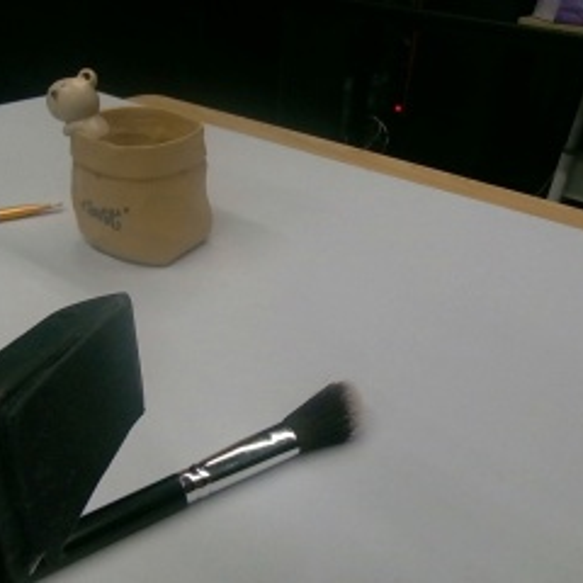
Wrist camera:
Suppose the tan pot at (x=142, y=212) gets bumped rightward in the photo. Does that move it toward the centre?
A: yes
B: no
A

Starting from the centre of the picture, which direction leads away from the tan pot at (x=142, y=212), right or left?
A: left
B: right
B

